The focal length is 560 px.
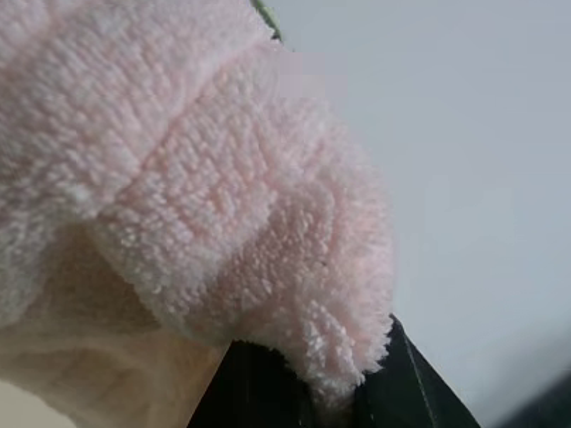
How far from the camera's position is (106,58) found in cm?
6.3

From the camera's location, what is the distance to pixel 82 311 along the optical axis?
74 millimetres

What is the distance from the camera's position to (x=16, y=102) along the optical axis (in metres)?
0.06

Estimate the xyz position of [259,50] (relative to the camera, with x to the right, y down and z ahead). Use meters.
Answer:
(-0.003, -0.021, 0.074)

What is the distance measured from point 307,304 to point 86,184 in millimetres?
28

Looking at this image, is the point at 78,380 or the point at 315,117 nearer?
the point at 315,117

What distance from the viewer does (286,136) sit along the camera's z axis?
0.227 ft

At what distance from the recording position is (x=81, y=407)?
111 millimetres

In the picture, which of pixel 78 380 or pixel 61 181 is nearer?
pixel 61 181

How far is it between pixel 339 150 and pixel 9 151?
39mm

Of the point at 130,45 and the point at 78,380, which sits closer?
the point at 130,45

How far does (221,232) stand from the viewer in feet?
0.22

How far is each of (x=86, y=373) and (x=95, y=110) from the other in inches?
2.33

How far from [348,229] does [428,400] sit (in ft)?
0.07

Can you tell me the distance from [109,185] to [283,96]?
0.079ft

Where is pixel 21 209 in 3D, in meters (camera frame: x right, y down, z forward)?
(-0.030, -0.001, 0.062)

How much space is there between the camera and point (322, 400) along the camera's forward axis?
0.06 metres

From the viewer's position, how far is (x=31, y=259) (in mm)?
66

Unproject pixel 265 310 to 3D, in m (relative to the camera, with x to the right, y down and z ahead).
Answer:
(-0.002, 0.011, 0.065)

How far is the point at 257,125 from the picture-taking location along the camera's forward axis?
0.07 m
